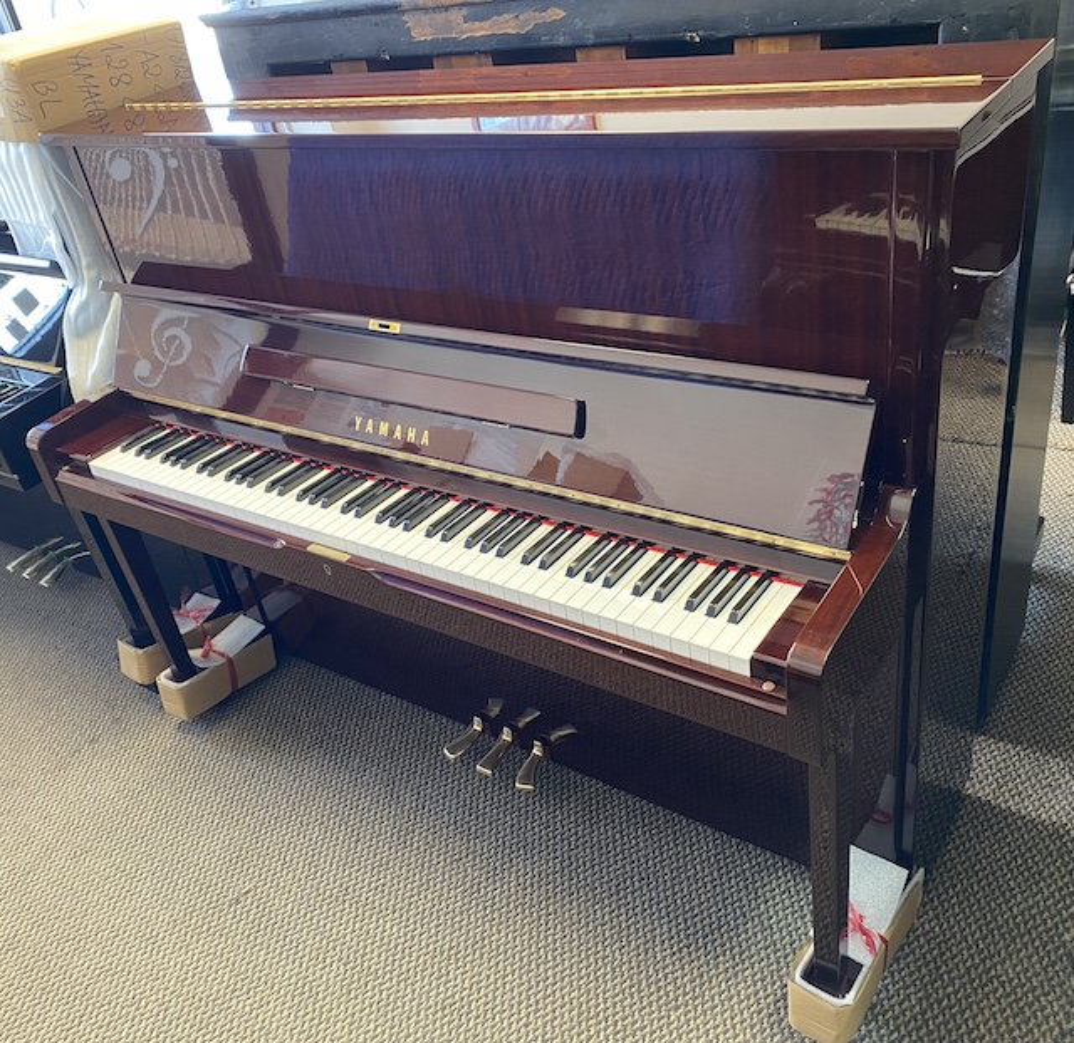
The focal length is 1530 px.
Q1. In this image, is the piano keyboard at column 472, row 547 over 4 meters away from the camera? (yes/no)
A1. No.

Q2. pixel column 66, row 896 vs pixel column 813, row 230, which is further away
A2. The more distant is pixel column 66, row 896.

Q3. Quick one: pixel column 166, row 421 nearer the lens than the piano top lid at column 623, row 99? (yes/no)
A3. No.

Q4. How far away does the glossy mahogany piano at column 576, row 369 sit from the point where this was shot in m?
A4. Approximately 2.44 meters.

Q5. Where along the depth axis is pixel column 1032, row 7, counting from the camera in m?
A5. Around 2.29 meters.

